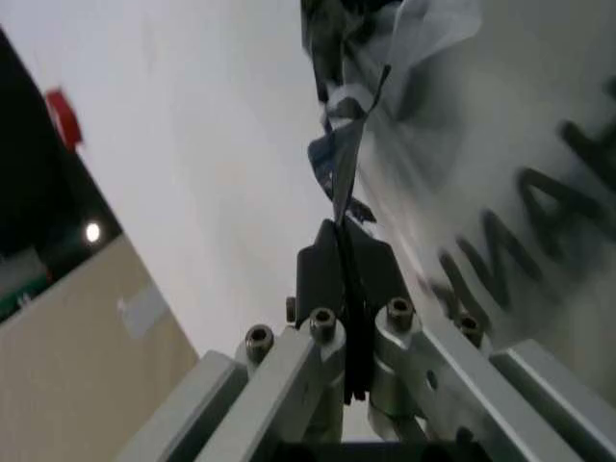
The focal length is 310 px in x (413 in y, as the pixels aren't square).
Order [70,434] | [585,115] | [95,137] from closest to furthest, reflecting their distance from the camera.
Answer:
[585,115], [95,137], [70,434]

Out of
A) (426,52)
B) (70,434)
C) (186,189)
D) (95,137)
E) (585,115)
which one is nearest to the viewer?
(585,115)

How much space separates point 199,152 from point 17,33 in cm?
93.8

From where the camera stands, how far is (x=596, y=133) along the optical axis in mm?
126

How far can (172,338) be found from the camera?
2.022m

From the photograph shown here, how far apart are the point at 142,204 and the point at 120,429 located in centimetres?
155.0

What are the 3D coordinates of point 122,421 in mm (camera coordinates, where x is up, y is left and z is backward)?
(-805, 1031, -1783)

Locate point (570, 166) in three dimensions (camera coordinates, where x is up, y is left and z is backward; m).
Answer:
(0.022, -0.115, -0.133)

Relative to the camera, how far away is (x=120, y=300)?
2.019 m

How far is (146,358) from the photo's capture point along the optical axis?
1.937m

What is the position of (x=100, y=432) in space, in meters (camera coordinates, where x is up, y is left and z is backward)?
(-0.833, 1.128, -1.737)

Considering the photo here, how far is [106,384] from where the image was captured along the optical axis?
5.993 feet

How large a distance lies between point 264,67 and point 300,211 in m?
0.106

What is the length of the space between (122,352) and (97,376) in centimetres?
15.4

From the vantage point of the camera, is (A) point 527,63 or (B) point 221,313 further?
(B) point 221,313

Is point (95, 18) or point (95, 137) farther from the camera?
point (95, 137)

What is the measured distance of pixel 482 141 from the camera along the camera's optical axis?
152 millimetres

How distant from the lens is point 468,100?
0.499ft

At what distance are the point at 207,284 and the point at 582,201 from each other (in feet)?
1.806

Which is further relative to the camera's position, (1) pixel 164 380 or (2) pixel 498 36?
(1) pixel 164 380

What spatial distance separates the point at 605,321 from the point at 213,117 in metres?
0.357

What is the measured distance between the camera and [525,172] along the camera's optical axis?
5.60 inches

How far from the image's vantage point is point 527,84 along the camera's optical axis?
0.445ft
